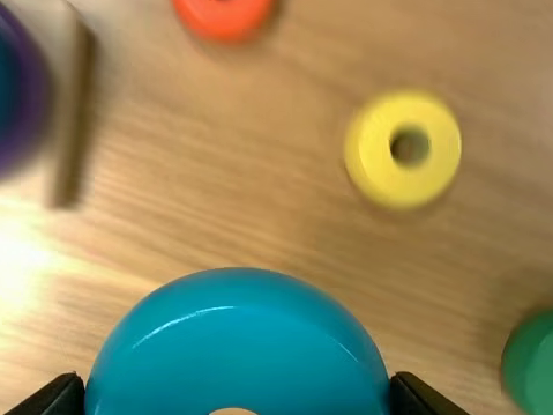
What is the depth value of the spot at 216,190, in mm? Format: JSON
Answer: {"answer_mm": 203}
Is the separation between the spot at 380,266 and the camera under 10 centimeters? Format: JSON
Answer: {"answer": false}
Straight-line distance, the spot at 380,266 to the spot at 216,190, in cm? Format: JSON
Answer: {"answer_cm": 8.4}
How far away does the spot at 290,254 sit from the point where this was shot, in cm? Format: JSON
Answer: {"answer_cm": 20.8}
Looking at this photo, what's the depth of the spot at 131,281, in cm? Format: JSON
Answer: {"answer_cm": 20.0}
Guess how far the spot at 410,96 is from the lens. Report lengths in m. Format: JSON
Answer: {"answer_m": 0.191}
